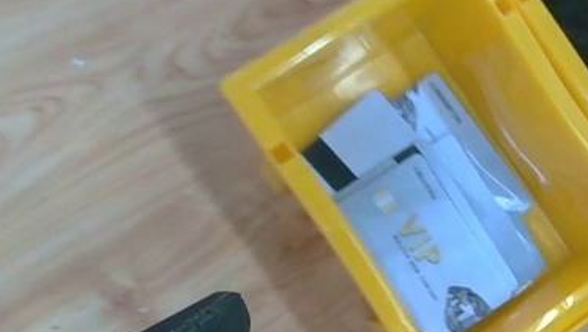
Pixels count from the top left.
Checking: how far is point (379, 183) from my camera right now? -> 32.8cm
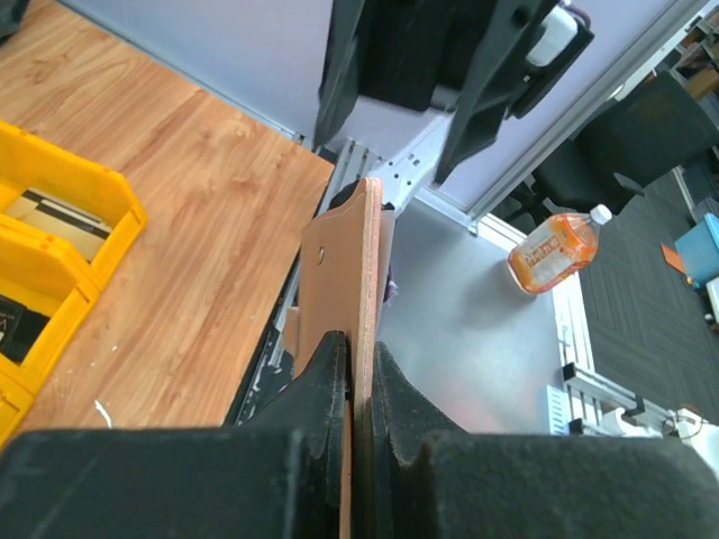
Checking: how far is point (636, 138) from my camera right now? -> 232.6cm
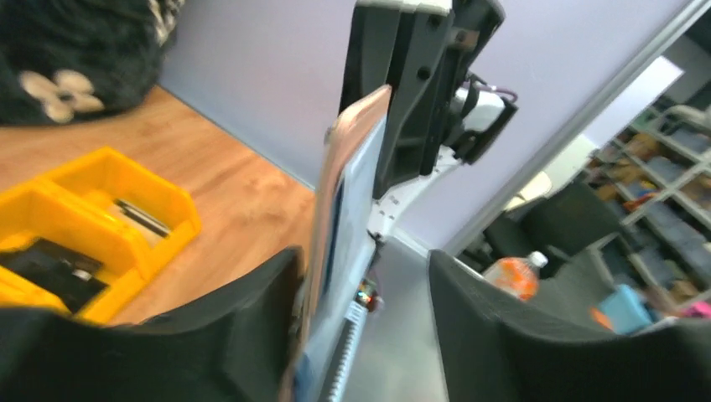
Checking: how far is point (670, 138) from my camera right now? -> 476.4cm
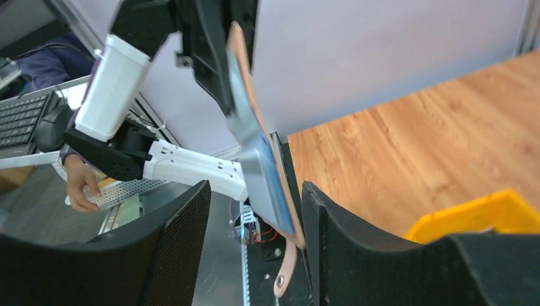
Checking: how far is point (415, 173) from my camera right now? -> 58.9cm
